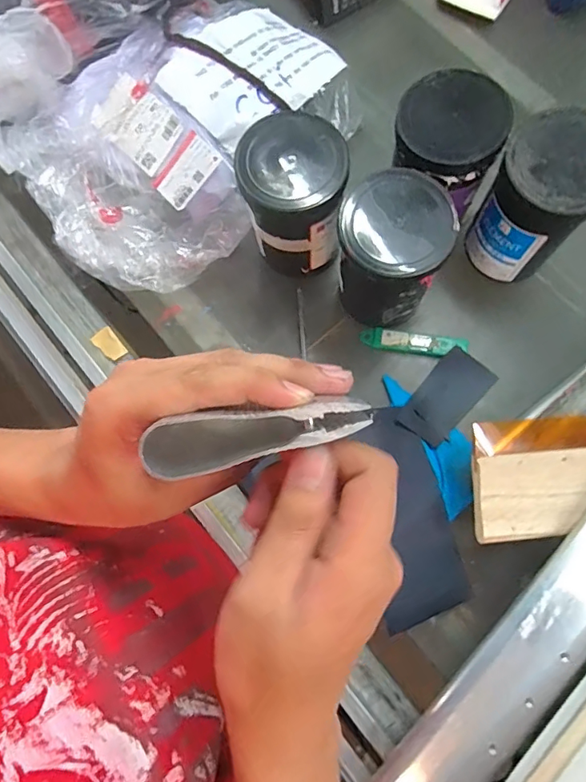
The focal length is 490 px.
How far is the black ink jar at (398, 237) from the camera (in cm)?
52.5
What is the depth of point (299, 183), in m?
0.49
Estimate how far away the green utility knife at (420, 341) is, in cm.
59.0
